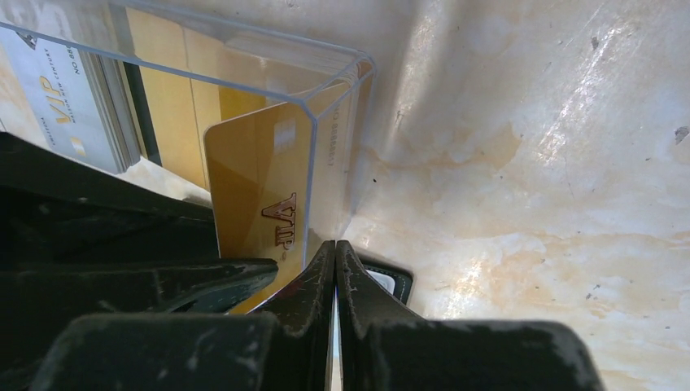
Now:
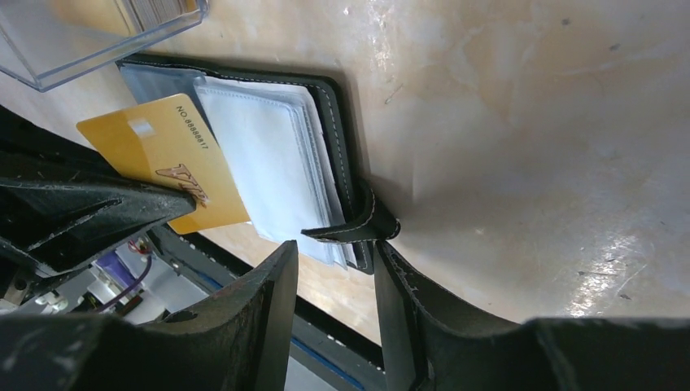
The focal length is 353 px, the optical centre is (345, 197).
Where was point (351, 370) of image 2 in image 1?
out of view
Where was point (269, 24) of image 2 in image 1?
[367, 236]
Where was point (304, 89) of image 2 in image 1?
[390, 277]
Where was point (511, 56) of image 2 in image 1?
[511, 291]
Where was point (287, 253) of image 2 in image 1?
on the gripper
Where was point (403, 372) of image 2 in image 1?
on the gripper
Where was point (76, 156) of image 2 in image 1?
moved
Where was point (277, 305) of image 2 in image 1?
on the gripper
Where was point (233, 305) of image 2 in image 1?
on the gripper
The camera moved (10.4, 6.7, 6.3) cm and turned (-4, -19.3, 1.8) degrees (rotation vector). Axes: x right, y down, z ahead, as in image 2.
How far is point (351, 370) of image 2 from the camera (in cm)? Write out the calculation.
Same point in image 1: out of view, so can't triangulate
Depth: about 30.8 cm
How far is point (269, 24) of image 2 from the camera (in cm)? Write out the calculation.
Same point in image 1: (367, 236)
Lens distortion: small
Corrected for the turn = (367, 236) rotated by (4, 19.3, -1.8) degrees = (494, 210)
Shift in x = 494 - 269 = 225 px
Pixels from centre = 494 - 345 = 149 px
Depth = (focal length * move right - pixels from centre * move ahead) / shift = (353 * 10.4 - 149 * 6.3) / 225 = (3671.2 - 938.7) / 225 = 2732.5 / 225 = 12.1 cm
